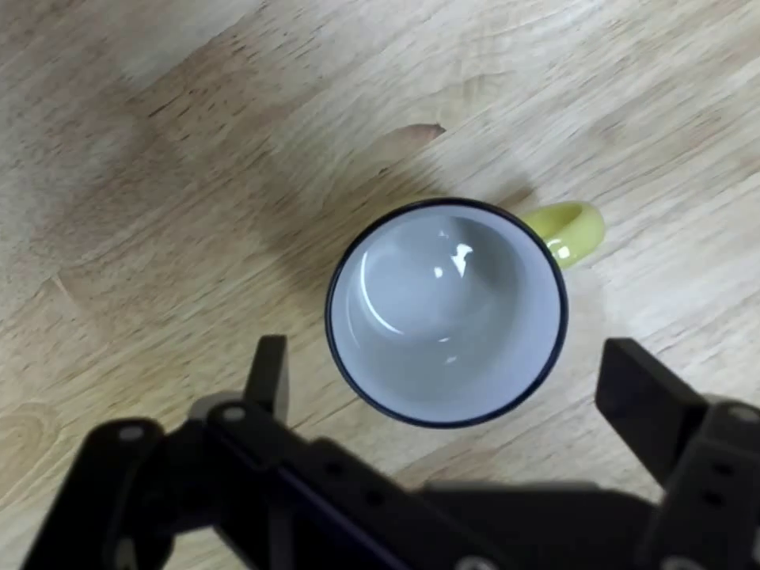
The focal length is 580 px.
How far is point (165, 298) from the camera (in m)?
0.327
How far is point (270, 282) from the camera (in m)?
0.321
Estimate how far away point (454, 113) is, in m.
0.295
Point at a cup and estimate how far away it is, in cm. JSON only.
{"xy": [446, 307], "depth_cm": 30.6}
